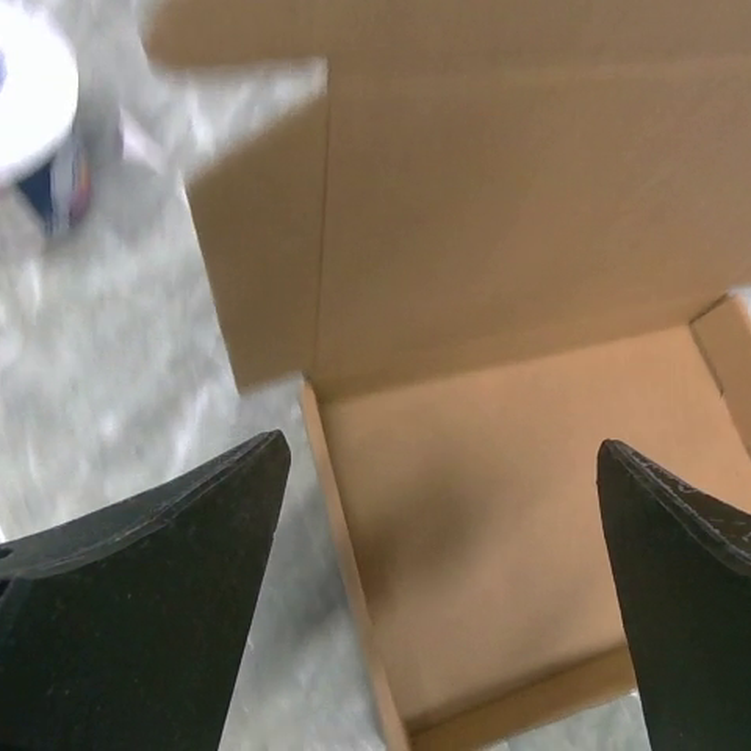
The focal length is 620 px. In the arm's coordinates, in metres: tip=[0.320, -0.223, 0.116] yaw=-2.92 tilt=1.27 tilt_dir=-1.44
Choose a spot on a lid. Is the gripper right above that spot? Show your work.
Lid: pixel (19, 58)
Where the gripper would land: (373, 514)
Gap right in the picture ≈ -0.130 m
Gap up in the picture ≈ 0.120 m
Picture right, in the arm's axes = (cos(yaw), sin(yaw)) = (cos(-2.92), sin(-2.92)) = (-0.976, -0.220)
Picture up, in the arm's axes = (-sin(yaw), cos(yaw)) = (0.220, -0.976)
Move = gap right × picture right + gap up × picture up = -0.130 × (-0.976, -0.220) + 0.120 × (0.220, -0.976) = (0.153, -0.089) m
New position = tip + move = (0.320, -0.223) + (0.153, -0.089) = (0.473, -0.312) m
Length of the move = √(0.153² + (-0.089)²) = 0.177 m
Lined up (within 0.02 m)? 0.177 ≥ 0.02, so no
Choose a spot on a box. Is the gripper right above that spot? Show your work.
Box: pixel (492, 241)
Where the gripper would land: (373, 514)
Gap right in the picture ≈ 0.016 m
Gap up in the picture ≈ 0.068 m
Picture right, in the arm's axes = (cos(yaw), sin(yaw)) = (cos(-2.92), sin(-2.92)) = (-0.976, -0.220)
Picture up, in the arm's axes = (-sin(yaw), cos(yaw)) = (0.220, -0.976)
Move = gap right × picture right + gap up × picture up = 0.016 × (-0.976, -0.220) + 0.068 × (0.220, -0.976) = (-0.001, -0.070) m
New position = tip + move = (0.320, -0.223) + (-0.001, -0.070) = (0.319, -0.293) m
Length of the move = √((-0.001)² + (-0.070)²) = 0.070 m
Lined up (within 0.02 m)? 0.070 ≥ 0.02, so no
